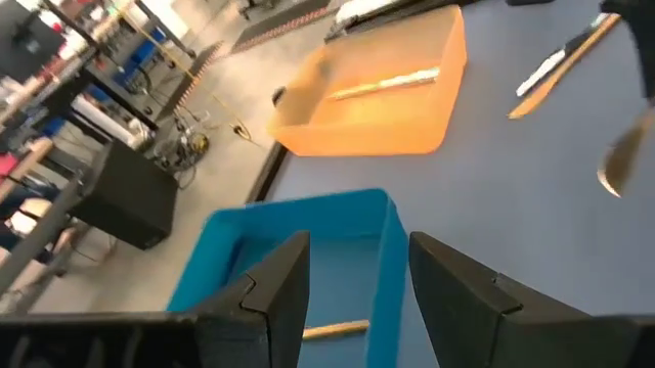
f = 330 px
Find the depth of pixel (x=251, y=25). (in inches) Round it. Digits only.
165
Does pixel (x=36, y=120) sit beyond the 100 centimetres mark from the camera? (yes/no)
yes
